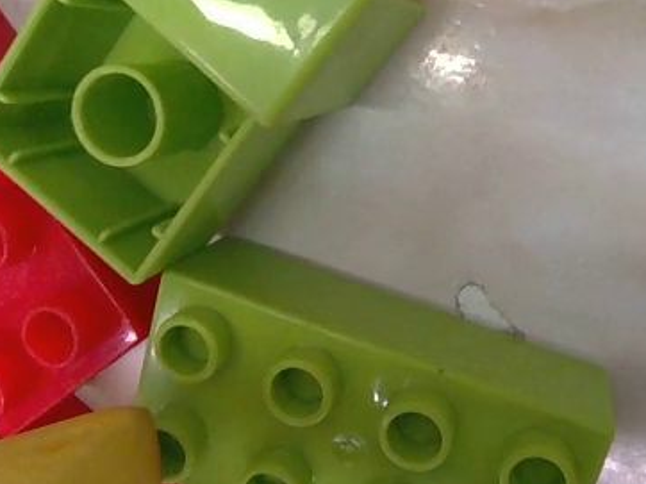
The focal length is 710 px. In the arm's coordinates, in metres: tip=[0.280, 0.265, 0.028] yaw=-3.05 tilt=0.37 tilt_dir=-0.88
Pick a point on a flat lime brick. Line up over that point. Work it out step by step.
Flat lime brick: pixel (382, 402)
Spot straight below the gripper: (422, 442)
Gap right in the picture ≈ -0.004 m
Gap up in the picture ≈ 0.006 m
Picture right, in the arm's axes = (cos(yaw), sin(yaw)) = (cos(-3.05), sin(-3.05)) = (-0.996, -0.091)
Picture up, in the arm's axes = (-sin(yaw), cos(yaw)) = (0.091, -0.996)
Move = gap right × picture right + gap up × picture up = -0.004 × (-0.996, -0.091) + 0.006 × (0.091, -0.996) = (0.005, -0.006) m
Target = tip + move = (0.280, 0.265) + (0.005, -0.006) = (0.285, 0.259) m
Length of the move = √(0.005² + (-0.006)²) = 0.008 m
Already lined up (within 0.02 m)? 0.008 < 0.02, so yes
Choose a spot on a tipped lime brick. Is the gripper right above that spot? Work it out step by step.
Tipped lime brick: pixel (204, 27)
Spot straight below the gripper: (422, 442)
Gap right in the picture ≈ -0.020 m
Gap up in the picture ≈ 0.054 m
Picture right, in the arm's axes = (cos(yaw), sin(yaw)) = (cos(-3.05), sin(-3.05)) = (-0.996, -0.091)
Picture up, in the arm's axes = (-sin(yaw), cos(yaw)) = (0.091, -0.996)
Move = gap right × picture right + gap up × picture up = -0.020 × (-0.996, -0.091) + 0.054 × (0.091, -0.996) = (0.025, -0.052) m
Target = tip + move = (0.280, 0.265) + (0.025, -0.052) = (0.305, 0.213) m
Length of the move = √(0.025² + (-0.052)²) = 0.058 m
Lined up (within 0.02 m)? 0.058 ≥ 0.02, so no
